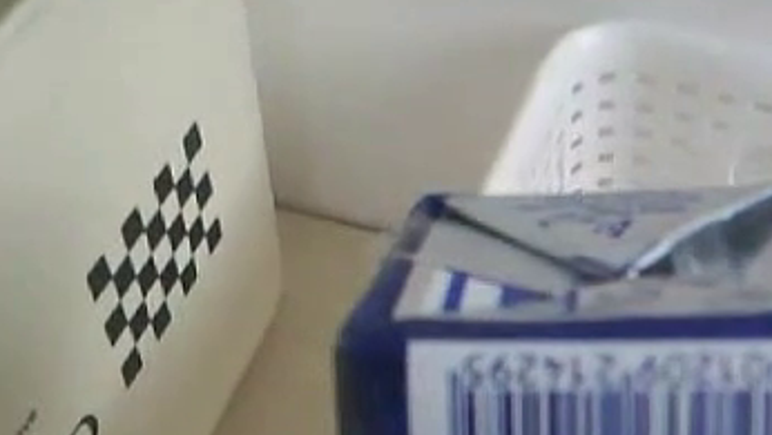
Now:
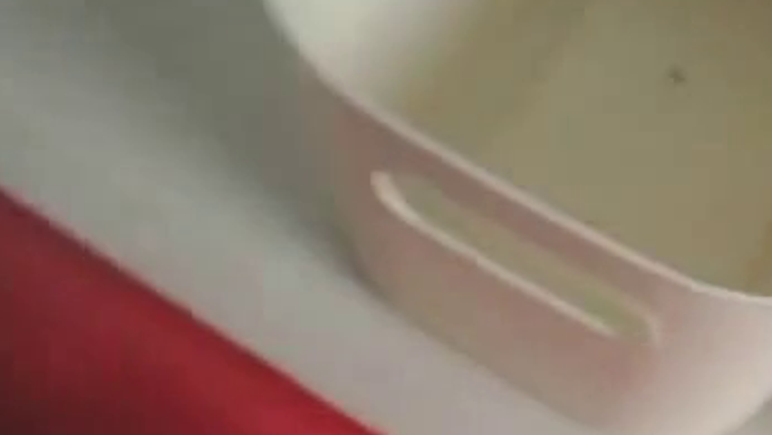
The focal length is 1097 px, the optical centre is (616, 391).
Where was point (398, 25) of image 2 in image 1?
out of view
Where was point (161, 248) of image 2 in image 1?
out of view
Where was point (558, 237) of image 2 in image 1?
out of view
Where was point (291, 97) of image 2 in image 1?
out of view
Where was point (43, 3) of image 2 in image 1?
out of view
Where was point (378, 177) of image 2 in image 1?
out of view
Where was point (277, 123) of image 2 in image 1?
out of view
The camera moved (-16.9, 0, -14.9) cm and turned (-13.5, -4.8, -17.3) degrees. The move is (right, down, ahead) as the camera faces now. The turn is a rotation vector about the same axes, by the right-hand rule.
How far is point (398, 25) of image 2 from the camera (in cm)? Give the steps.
In image 1: out of view, so can't triangulate
Depth ≈ 34.2 cm
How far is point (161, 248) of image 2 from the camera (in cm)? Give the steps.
In image 1: out of view, so can't triangulate
Depth ≈ 37.6 cm
